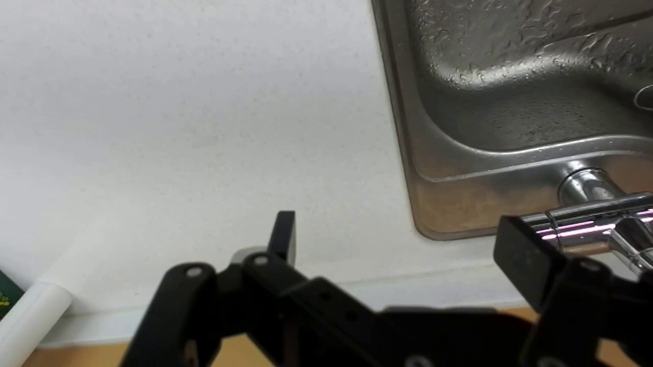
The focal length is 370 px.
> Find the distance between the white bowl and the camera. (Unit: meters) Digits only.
no white bowl in view
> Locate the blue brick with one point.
blue brick not visible
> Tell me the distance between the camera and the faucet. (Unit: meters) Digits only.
0.357
